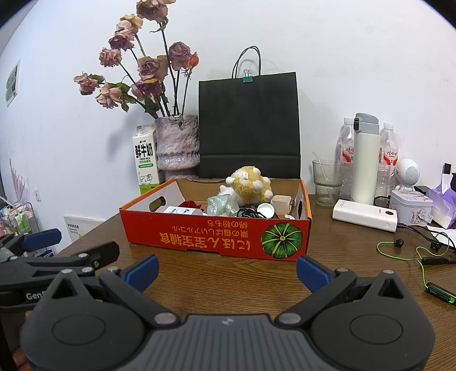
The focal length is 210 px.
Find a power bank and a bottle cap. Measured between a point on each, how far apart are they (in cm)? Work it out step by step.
Power bank: at (365, 215), depth ≈ 37.2 cm
Bottle cap: at (266, 210), depth ≈ 36.2 cm
Gap in the image plane ≈ 21.5 cm
Depth gap = 37.2 - 36.2 = 1.0 cm
Straight-line distance = √(gap in the image plane² + depth gap²) = √(21.5² + 1.0²) = 21.5 cm
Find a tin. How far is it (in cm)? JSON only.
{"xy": [410, 205], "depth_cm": 33.2}
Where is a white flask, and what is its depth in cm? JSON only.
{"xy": [365, 160], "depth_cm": 40.0}
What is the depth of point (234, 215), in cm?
36.6
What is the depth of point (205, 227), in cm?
31.6
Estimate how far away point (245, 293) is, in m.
0.251
